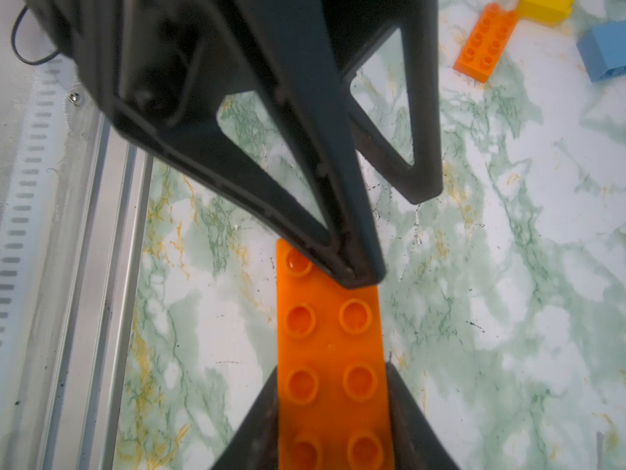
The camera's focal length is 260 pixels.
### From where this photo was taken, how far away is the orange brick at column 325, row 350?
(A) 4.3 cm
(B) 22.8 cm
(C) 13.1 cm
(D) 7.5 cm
(D) 7.5 cm

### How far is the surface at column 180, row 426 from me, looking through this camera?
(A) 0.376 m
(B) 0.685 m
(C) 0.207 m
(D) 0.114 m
(C) 0.207 m

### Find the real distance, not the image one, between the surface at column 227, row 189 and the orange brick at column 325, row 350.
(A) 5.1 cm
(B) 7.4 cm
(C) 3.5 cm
(A) 5.1 cm

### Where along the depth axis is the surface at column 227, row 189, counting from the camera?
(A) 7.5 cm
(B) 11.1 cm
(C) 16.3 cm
(A) 7.5 cm

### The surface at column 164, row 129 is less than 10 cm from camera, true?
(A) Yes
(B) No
(A) Yes

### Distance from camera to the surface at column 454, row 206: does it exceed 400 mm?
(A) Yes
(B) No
(B) No

